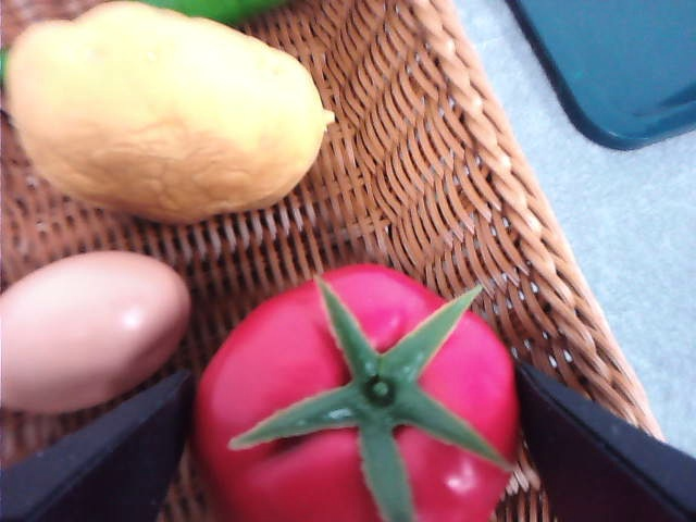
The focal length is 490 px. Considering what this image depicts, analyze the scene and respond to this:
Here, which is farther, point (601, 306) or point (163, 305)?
point (601, 306)

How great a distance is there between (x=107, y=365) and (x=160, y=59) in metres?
0.09

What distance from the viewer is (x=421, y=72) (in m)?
0.16

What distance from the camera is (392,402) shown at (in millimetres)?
96

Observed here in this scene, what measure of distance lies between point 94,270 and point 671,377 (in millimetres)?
209

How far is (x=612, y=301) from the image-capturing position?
20.2cm

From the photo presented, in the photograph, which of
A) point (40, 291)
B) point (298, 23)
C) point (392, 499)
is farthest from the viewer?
point (298, 23)

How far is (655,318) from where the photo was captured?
0.20 metres

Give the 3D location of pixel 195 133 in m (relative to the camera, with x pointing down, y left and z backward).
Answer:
(-0.036, 0.046, -0.140)

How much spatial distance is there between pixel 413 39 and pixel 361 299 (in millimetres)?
98

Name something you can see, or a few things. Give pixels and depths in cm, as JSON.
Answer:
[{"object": "wicker basket", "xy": [457, 196], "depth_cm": 15.9}, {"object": "yellow-orange fruit", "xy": [164, 109], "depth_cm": 13.8}, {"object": "glossy red tomato", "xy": [273, 360], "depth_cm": 10.5}]

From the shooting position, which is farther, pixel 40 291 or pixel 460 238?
pixel 460 238

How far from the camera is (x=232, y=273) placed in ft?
0.59

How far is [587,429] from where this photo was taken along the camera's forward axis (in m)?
0.09

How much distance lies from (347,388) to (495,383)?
3.4 cm

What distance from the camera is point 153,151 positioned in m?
0.14

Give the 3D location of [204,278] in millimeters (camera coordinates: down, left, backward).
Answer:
(6, 55, -180)

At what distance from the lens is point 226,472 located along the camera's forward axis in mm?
100
